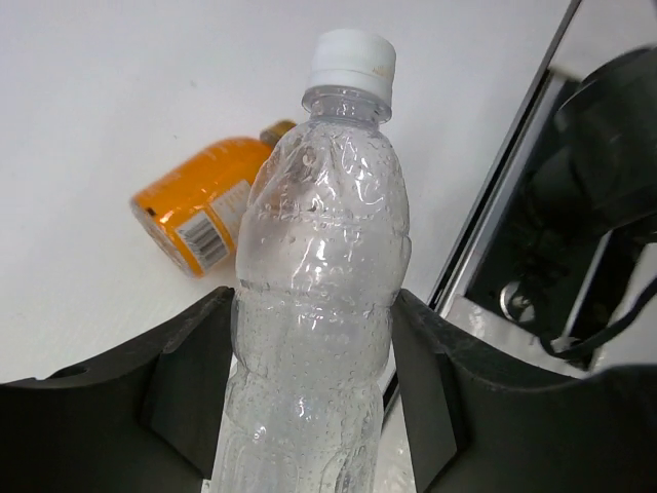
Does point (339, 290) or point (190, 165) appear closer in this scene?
point (339, 290)

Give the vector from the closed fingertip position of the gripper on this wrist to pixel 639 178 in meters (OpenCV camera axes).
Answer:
(0.140, -0.049, 0.024)

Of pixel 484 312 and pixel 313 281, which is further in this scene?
pixel 484 312

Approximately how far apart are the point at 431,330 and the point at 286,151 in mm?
78

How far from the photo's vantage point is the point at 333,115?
14.1cm

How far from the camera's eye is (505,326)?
0.912 ft

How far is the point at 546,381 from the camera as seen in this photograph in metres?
0.06

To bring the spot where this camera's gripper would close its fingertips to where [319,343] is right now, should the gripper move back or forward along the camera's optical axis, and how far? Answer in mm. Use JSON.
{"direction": "back", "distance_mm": 22}

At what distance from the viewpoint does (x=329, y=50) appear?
0.14 metres

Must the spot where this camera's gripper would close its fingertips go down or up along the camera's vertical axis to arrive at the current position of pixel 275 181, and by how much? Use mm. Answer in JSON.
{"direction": "up", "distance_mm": 40}

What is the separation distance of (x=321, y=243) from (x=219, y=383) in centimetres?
5.4

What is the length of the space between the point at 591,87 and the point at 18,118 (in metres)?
0.39

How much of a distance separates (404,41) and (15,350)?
0.37 metres

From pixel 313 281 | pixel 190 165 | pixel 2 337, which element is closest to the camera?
pixel 313 281

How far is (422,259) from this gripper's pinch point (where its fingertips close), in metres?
0.16

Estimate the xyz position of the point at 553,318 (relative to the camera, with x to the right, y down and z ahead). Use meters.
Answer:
(0.156, 0.047, 0.279)

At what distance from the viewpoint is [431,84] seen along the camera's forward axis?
0.32 metres

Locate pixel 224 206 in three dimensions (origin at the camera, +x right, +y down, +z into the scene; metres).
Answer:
(-0.061, -0.026, 0.228)

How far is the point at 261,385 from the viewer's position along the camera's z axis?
0.13 m

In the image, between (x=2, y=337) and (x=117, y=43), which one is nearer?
(x=2, y=337)

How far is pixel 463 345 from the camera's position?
0.09 m

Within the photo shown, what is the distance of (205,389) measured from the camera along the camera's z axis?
0.372ft

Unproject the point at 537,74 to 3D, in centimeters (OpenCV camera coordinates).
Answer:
(16.5, -14.2, 31.8)

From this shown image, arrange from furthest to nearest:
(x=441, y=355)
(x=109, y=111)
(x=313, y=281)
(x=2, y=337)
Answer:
(x=109, y=111), (x=2, y=337), (x=313, y=281), (x=441, y=355)

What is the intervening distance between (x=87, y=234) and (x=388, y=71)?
0.25 meters

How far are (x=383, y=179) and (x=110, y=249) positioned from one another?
0.765 feet

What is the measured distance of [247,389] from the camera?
0.13 metres
